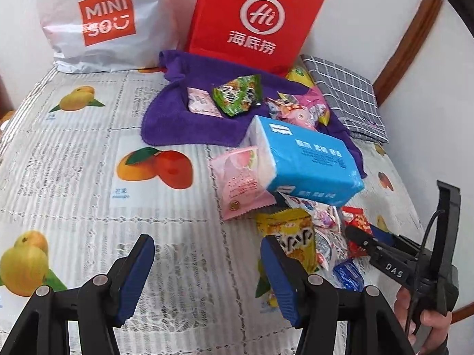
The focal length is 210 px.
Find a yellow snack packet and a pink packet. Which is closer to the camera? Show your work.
Yellow snack packet: at (291, 225), depth ≈ 16.0 cm
Pink packet: at (242, 193), depth ≈ 19.8 cm
Comparison: 16.0 < 19.8
Closer to the camera: yellow snack packet
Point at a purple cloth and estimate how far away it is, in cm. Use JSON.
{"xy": [168, 121], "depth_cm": 22.4}
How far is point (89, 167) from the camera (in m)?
0.197
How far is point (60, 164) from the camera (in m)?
0.188
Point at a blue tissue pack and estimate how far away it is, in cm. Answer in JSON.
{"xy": [301, 162], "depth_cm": 19.6}
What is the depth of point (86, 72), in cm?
29.5
